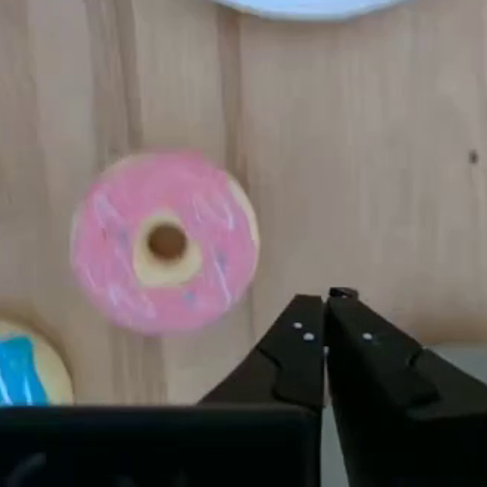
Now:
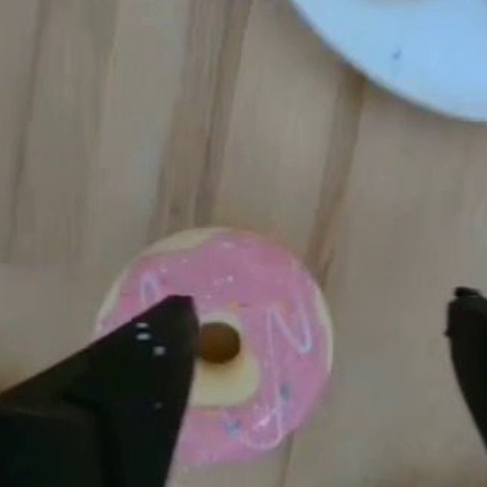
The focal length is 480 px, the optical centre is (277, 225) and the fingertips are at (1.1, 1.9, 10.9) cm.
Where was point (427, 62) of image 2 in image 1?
out of view
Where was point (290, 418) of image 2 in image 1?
[234, 278]
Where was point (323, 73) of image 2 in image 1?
[201, 16]
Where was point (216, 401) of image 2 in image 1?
[174, 280]
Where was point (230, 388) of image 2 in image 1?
[183, 268]
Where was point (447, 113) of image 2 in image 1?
[307, 17]
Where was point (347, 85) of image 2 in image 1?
[222, 20]
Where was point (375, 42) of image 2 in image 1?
out of view
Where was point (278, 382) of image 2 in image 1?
[215, 253]
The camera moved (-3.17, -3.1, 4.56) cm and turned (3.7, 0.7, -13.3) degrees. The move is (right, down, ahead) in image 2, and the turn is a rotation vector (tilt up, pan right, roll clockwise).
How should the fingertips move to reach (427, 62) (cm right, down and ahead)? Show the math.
Same point in image 1: out of view, so can't triangulate
Depth by eye ~ 16.3 cm
Right of the camera = (x - centre x) * depth / focal length = (427 - 277) * 16.3 / 480 = 5.1 cm
Down from the camera = (y - centre y) * depth / focal length = (62 - 225) * 16.3 / 480 = -5.5 cm
From the fingertips = (right, down, depth) - fingertips = (5.1, -5.5, 16.3) - (1.1, 1.9, 10.9) = (4.0, -7.4, 5.4) cm
Between the fingers? no
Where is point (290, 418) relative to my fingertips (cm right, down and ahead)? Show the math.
Same point in image 1: (234, 278)
Lens distortion: small
Corrected for the turn = (234, 278) rotated by (-3.7, -0.7, 13.3) degrees = (213, 297)
Shift in y = 297 - 418 = -121 px
Pixels from centre = 297 - 225 = 72 px
Depth = (focal length * move down - pixels from centre * move ahead) / shift = (480 * (-3.1) - 72 * 4.56) / (-121) = (-1488 - 328.32) / (-121) = -1816.32 / (-121) = 15.0 cm
Right of the camera = (x - centre x) * depth / focal length = (290 - 277) * 15.0 / 480 = 0.4 cm
Down from the camera = (y - centre y) * depth / focal length = (418 - 225) * 15.0 / 480 = 6.0 cm
From the fingertips = (right, down, depth) - fingertips = (0.4, 6.0, 15.0) - (1.1, 1.9, 10.9) = (-0.7, 4.1, 4.1) cm
Between the fingers? no
